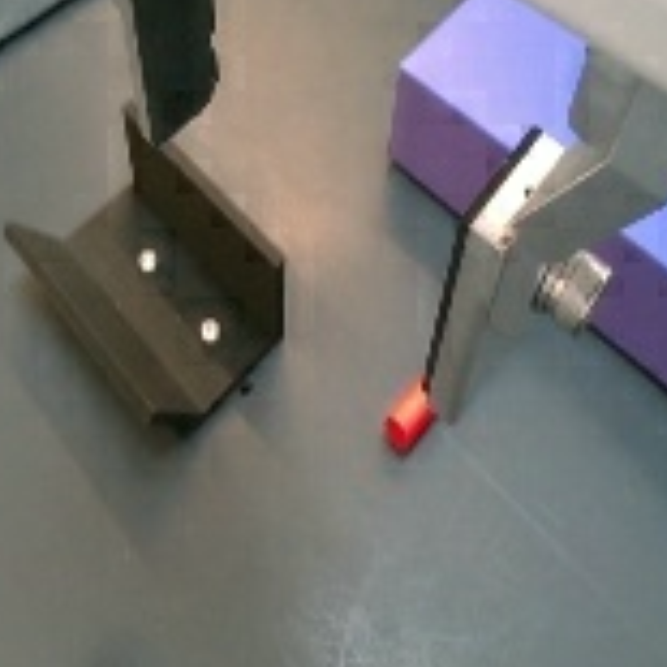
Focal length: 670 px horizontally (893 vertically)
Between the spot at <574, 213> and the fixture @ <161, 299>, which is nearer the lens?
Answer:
the spot at <574, 213>
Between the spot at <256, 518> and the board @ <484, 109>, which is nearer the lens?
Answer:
the spot at <256, 518>
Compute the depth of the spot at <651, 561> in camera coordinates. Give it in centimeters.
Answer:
around 32 cm
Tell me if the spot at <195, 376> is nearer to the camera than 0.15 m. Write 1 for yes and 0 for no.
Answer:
0
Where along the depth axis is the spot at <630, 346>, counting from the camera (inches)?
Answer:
around 14 in
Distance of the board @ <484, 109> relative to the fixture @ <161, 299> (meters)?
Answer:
around 0.19 m
